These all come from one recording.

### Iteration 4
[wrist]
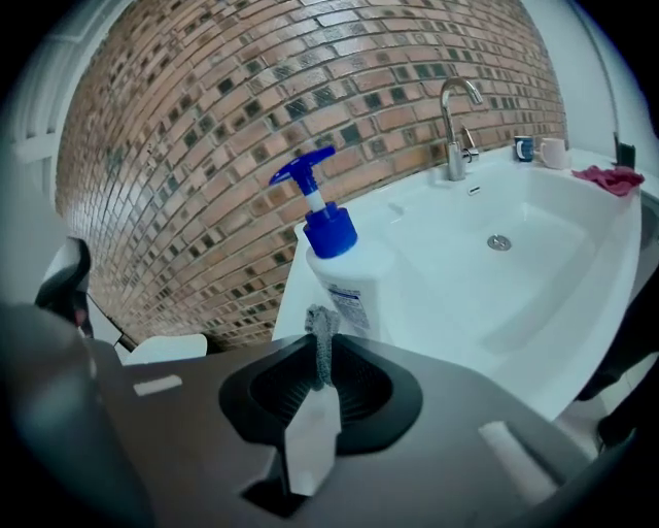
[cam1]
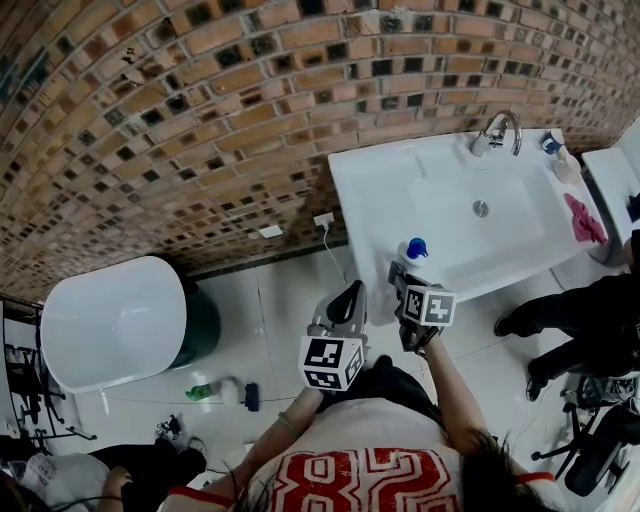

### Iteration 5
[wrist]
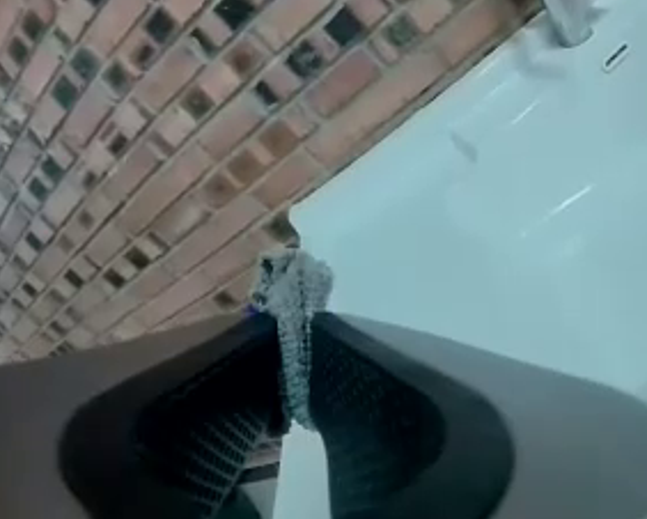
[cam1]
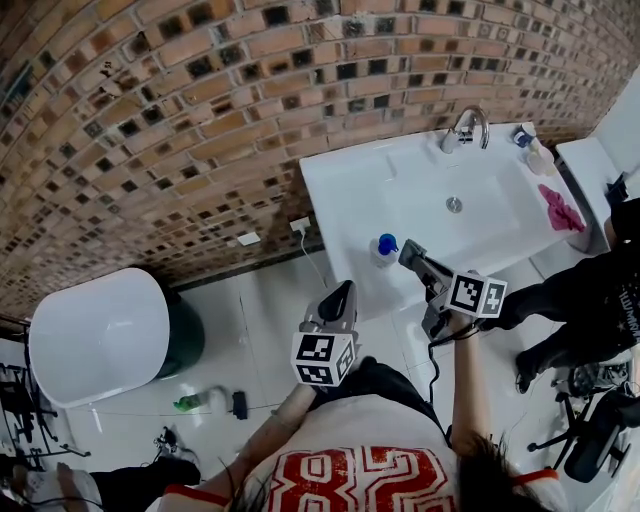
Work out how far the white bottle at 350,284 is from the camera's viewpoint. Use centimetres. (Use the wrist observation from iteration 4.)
8.6 cm.

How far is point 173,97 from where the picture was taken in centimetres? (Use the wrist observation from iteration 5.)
44.5 cm.

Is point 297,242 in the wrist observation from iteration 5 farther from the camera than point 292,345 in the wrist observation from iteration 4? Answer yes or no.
Yes.

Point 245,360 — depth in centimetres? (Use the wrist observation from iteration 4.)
6.6 cm.

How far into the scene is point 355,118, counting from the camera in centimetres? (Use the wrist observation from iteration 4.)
31.2 cm.

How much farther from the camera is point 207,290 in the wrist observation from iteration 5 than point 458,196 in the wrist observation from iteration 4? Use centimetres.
39.1 cm.

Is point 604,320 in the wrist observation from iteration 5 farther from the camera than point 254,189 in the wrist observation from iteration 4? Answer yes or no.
No.

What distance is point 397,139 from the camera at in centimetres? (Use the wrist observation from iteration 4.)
33.8 cm.

